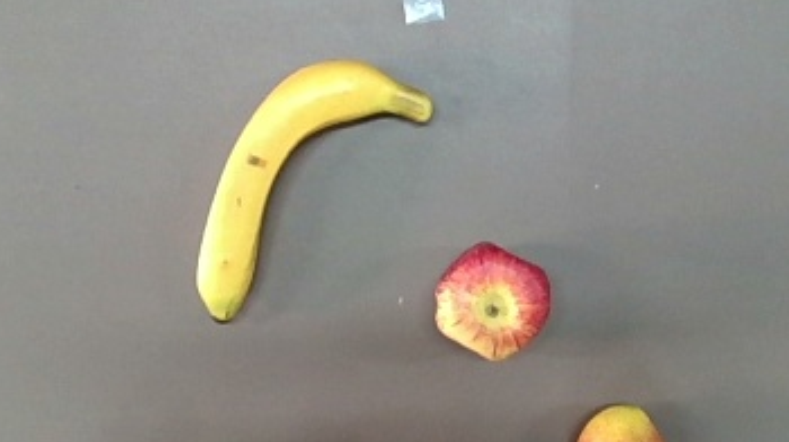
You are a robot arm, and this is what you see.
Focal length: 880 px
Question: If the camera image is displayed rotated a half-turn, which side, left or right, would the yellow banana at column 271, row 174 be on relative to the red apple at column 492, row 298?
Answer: right

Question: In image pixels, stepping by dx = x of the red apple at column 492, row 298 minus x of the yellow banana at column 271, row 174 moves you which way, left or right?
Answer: right

